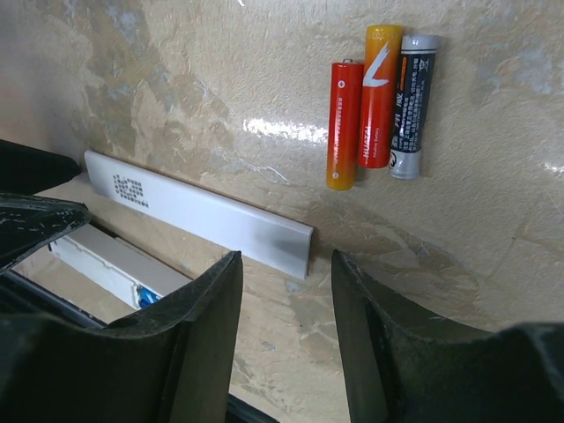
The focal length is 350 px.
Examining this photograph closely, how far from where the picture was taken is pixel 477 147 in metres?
0.106

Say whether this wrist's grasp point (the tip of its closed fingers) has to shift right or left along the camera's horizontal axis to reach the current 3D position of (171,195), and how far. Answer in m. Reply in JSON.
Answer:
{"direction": "left", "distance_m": 0.061}

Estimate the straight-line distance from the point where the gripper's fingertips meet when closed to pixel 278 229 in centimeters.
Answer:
1.5

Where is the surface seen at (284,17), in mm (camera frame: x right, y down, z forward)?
(-2, -69, 119)

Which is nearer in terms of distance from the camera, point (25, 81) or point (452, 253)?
point (452, 253)

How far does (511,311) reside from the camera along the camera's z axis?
4.83 inches

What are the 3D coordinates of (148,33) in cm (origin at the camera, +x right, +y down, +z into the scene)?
(-6.2, -8.1, 15.1)

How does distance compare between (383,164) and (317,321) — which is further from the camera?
(317,321)

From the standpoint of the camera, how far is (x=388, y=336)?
0.066 m

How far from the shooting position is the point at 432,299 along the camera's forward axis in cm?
13.7

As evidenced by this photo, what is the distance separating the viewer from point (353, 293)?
0.320 feet

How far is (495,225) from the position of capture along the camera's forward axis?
0.113m

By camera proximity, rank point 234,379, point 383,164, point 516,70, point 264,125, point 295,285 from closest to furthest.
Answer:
point 516,70 → point 383,164 → point 264,125 → point 295,285 → point 234,379

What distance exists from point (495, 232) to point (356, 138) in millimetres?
56

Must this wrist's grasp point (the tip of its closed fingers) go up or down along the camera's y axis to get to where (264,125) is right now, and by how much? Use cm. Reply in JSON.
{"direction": "up", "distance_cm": 5.5}

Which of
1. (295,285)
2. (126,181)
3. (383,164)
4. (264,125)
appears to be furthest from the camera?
(126,181)

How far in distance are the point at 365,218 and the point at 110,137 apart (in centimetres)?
15.2

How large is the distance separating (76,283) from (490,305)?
326 mm

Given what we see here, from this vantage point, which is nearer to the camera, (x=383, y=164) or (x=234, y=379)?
(x=383, y=164)

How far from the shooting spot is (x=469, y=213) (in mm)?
116

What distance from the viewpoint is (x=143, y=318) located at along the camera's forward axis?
77mm

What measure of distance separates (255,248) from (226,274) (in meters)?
0.058

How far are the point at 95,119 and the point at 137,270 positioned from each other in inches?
3.60

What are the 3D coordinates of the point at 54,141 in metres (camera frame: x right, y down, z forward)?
(-0.157, -0.050, 0.229)

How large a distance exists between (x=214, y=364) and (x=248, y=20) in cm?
11.7

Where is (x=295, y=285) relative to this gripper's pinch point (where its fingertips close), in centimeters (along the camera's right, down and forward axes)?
(0.5, 1.6, 2.3)

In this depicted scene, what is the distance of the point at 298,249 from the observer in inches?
6.12
